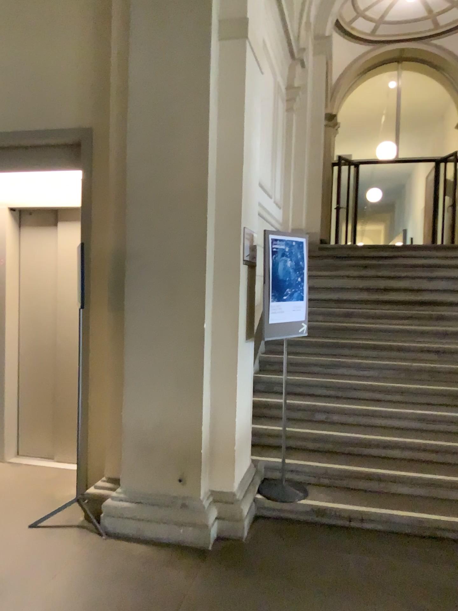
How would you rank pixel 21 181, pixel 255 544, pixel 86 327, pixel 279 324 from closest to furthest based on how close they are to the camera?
pixel 255 544 < pixel 279 324 < pixel 86 327 < pixel 21 181

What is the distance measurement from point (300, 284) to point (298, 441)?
4.16 feet

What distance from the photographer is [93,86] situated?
12.1 ft

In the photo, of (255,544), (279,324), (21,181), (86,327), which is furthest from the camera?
(21,181)

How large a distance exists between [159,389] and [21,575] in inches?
48.0

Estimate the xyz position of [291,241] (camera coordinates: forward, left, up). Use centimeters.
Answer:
(358, -45, 41)

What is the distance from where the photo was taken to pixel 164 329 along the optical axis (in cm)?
315

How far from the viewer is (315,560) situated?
2895 millimetres

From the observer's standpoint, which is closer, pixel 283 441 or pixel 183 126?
pixel 183 126

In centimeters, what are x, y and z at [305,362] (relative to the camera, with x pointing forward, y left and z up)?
(488, -74, -62)

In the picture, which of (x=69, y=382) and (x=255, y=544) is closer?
(x=255, y=544)

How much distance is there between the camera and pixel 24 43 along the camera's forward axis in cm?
380

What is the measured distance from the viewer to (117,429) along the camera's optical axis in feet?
11.1

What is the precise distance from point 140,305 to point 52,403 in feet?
5.96

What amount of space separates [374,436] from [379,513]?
2.39 feet

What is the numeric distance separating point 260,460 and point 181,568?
4.01ft

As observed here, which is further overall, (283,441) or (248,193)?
(283,441)

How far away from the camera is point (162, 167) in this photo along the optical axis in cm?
313

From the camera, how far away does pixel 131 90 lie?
3.22m

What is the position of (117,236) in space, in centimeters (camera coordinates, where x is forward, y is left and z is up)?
(325, 71, 40)

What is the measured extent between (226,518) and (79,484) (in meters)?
1.24

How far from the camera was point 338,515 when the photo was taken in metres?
3.29

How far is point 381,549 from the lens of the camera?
3.03 metres
